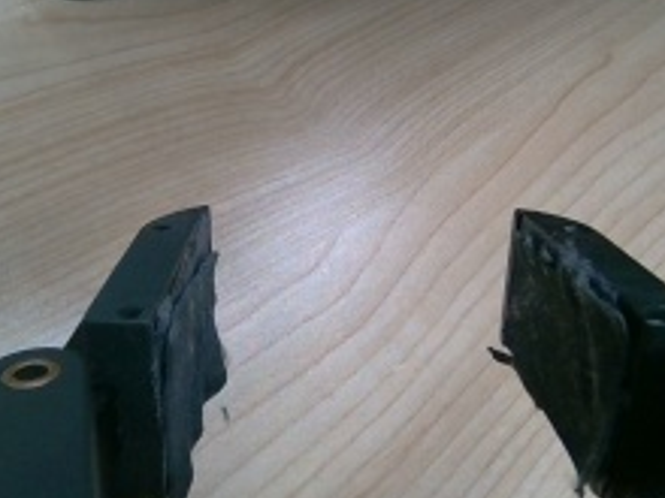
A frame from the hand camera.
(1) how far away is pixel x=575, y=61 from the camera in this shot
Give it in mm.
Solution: 249 mm
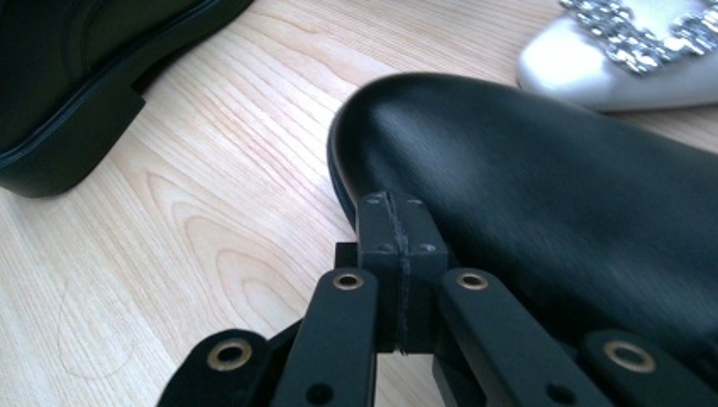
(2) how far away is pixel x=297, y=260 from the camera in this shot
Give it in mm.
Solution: 166 mm
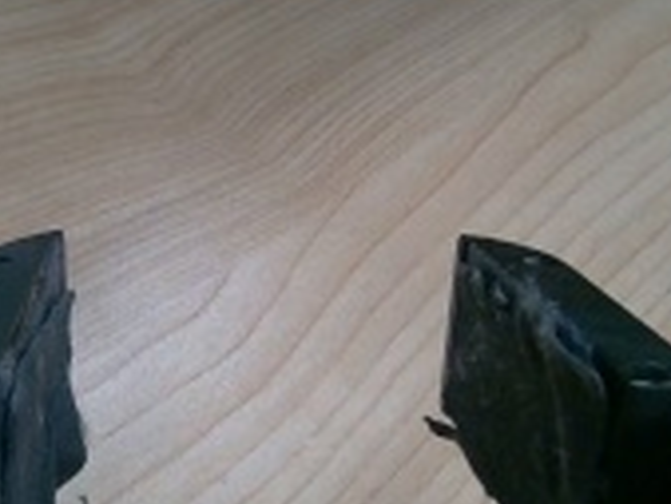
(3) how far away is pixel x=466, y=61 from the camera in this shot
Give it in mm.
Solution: 242 mm
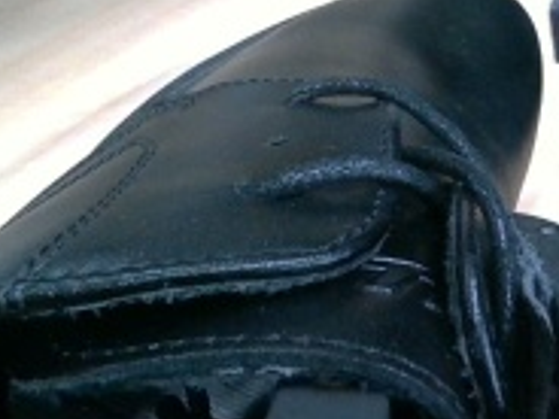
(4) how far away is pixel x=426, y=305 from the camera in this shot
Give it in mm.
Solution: 76 mm
